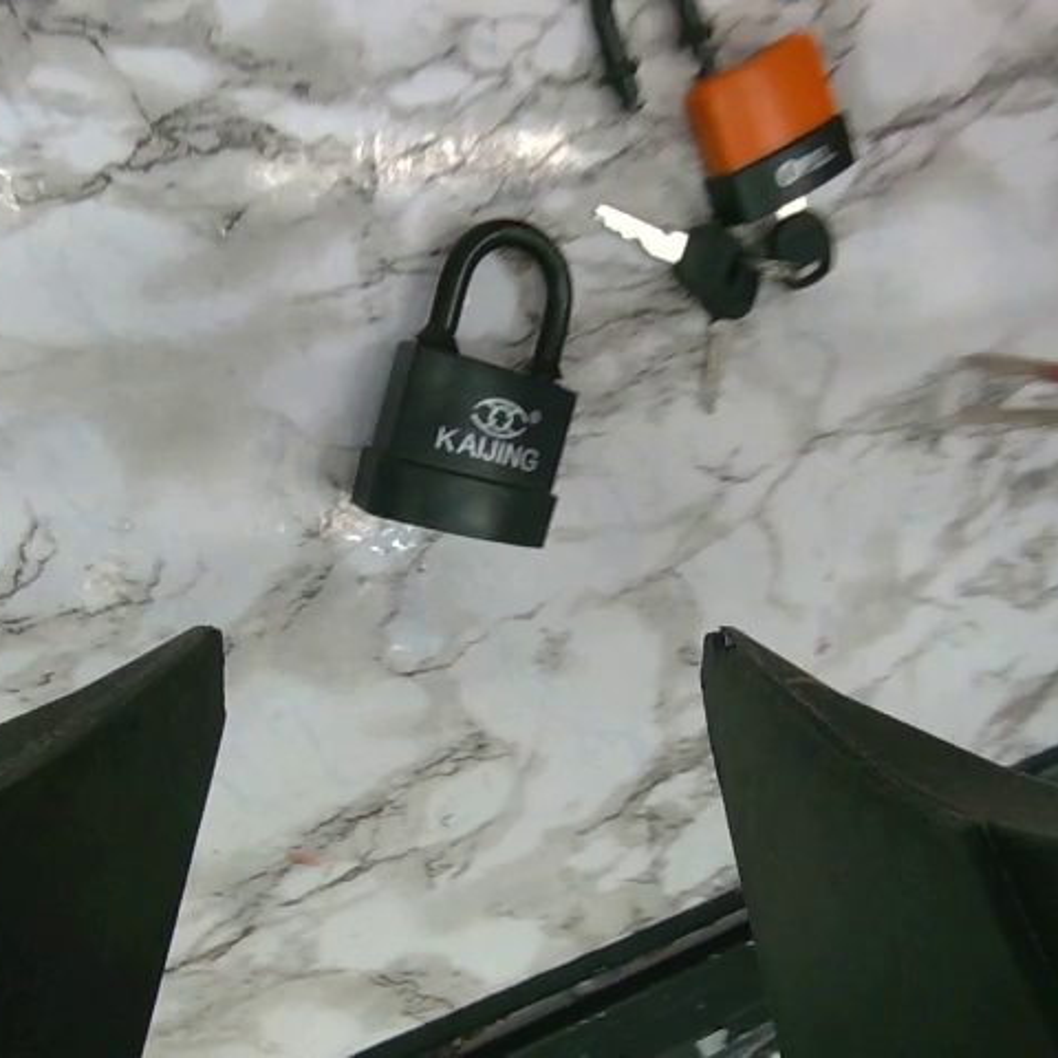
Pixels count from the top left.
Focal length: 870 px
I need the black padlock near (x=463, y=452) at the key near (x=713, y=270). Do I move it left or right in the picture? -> right
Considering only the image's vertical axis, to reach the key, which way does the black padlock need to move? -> up
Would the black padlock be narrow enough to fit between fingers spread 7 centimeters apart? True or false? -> true
